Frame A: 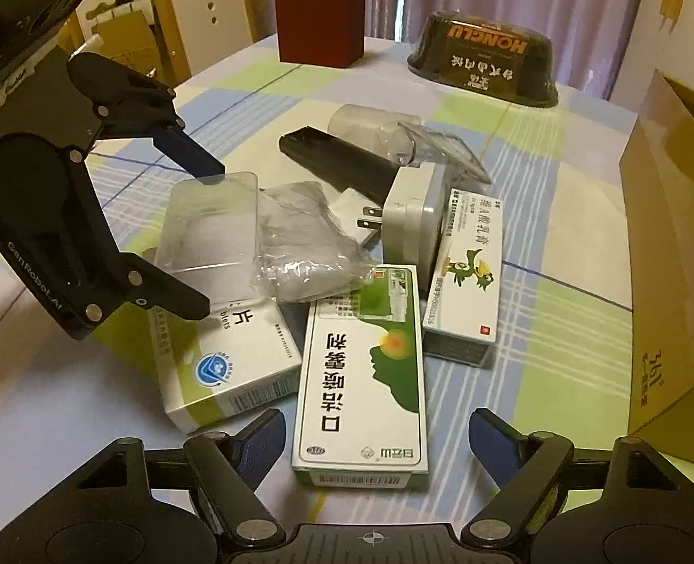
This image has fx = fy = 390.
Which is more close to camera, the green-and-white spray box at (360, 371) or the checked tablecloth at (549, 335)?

the green-and-white spray box

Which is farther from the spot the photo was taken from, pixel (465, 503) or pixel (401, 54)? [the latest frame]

pixel (401, 54)

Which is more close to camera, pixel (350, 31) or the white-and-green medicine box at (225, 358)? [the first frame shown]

the white-and-green medicine box at (225, 358)

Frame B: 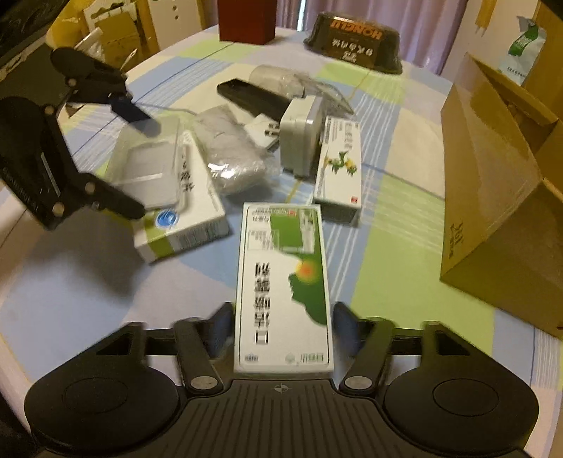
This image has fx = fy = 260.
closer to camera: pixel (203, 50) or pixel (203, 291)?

pixel (203, 291)

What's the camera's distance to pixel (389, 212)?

227 mm

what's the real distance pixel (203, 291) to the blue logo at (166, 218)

59 mm

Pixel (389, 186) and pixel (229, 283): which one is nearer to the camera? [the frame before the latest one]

pixel (229, 283)

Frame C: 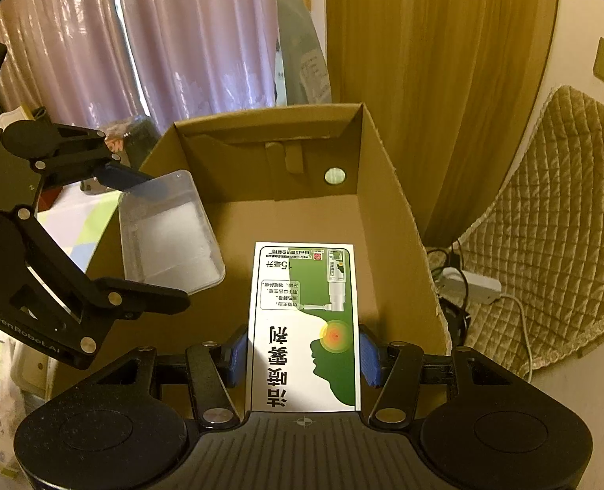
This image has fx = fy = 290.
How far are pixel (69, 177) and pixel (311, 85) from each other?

293 mm

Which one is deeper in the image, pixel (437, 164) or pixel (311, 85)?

pixel (437, 164)

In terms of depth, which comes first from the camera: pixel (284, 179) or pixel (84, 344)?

pixel (84, 344)

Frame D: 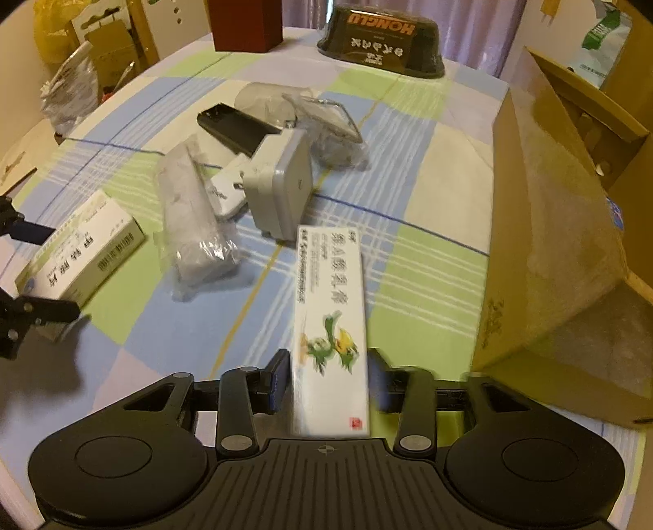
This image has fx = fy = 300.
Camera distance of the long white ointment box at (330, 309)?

146 mm

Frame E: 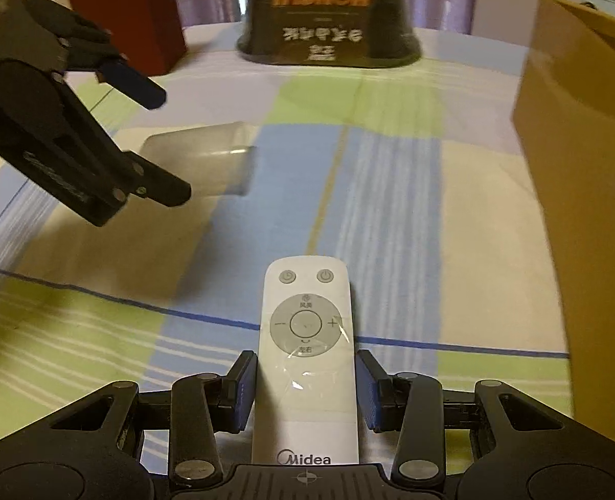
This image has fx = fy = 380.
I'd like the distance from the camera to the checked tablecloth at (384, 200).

238 mm

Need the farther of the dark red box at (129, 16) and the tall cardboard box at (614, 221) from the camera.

the dark red box

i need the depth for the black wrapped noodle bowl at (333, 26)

340 mm

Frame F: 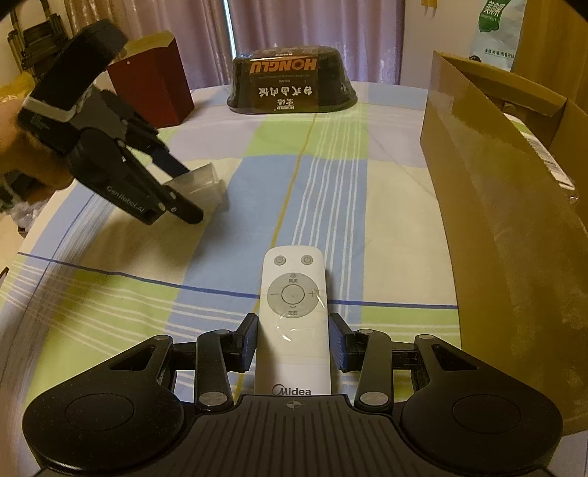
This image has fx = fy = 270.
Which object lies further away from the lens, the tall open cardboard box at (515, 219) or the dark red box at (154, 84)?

the dark red box

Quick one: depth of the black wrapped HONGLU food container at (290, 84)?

341 mm

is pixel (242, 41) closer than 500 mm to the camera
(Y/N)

N

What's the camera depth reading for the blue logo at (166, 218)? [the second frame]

178 mm

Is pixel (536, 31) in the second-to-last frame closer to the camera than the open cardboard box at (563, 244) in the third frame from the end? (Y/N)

N

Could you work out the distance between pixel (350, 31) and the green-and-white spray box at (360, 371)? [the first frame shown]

470 mm

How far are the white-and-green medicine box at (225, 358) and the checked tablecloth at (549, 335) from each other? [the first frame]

184 mm

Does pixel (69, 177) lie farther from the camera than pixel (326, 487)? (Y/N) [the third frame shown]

Y

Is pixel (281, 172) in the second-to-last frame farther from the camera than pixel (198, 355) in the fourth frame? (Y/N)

Y

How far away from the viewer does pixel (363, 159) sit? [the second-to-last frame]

265 mm

